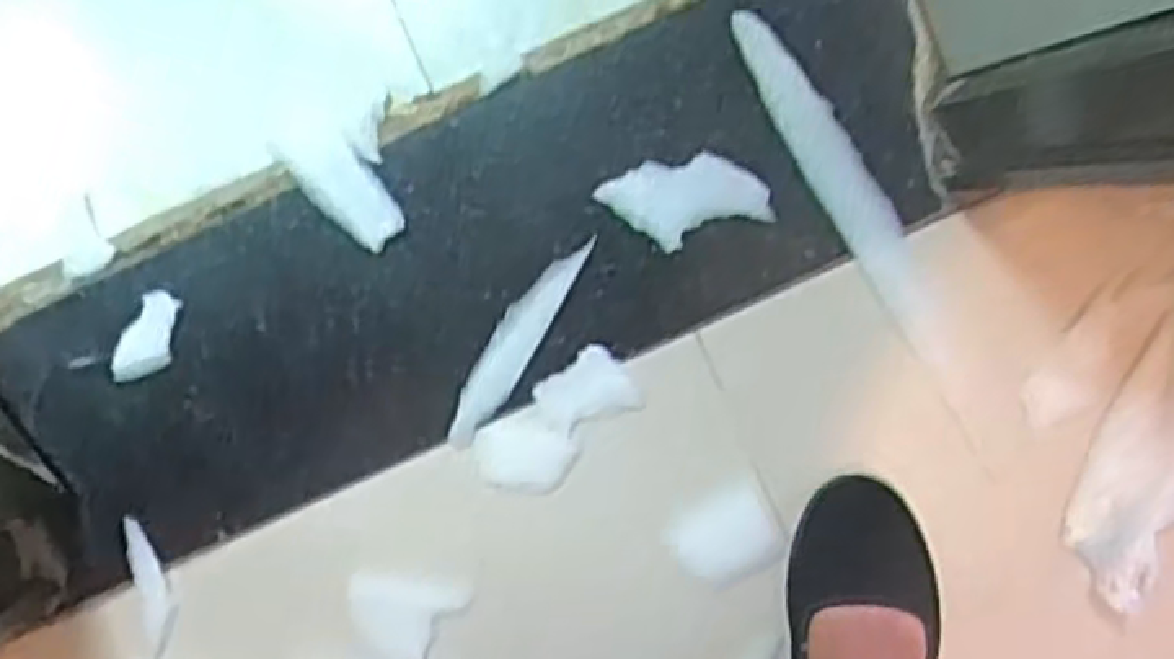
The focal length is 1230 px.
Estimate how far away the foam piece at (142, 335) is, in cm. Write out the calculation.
Opposite edges: (155, 289), (137, 379)
Real span ≈ 5.5 cm
Span in the image = √((155 − 137)² + (379 − 289)²) = 92 px
Distance from the camera = focal length × real span ÷ span in the image = 1230 × 5.5 ÷ 92 = 73.5 cm
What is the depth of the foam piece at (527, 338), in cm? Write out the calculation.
Opposite edges: (589, 239), (470, 443)
Real span ≈ 14.2 cm
Span in the image = √((589 − 470)² + (443 − 239)²) = 236 px
Distance from the camera = focal length × real span ÷ span in the image = 1230 × 14.2 ÷ 236 = 74.0 cm
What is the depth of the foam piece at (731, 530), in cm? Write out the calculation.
Opposite edges: (677, 560), (772, 511)
Real span ≈ 6.5 cm
Span in the image = √((772 − 677)² + (560 − 511)²) = 107 px
Distance from the camera = focal length × real span ÷ span in the image = 1230 × 6.5 ÷ 107 = 74.7 cm
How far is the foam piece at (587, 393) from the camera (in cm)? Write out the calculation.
Opposite edges: (549, 425), (624, 369)
Real span ≈ 5.7 cm
Span in the image = √((624 − 549)² + (425 − 369)²) = 94 px
Distance from the camera = focal length × real span ÷ span in the image = 1230 × 5.7 ÷ 94 = 74.6 cm
